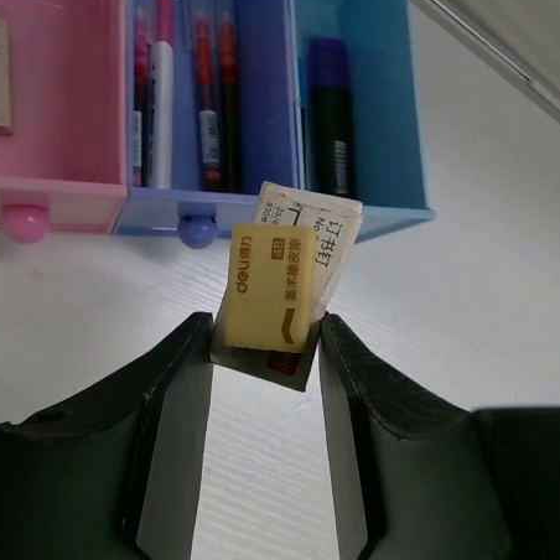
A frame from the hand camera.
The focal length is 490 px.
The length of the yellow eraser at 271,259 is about 0.032m.
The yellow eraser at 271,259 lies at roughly 0.128m from the camera.
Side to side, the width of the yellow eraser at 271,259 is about 0.022m.
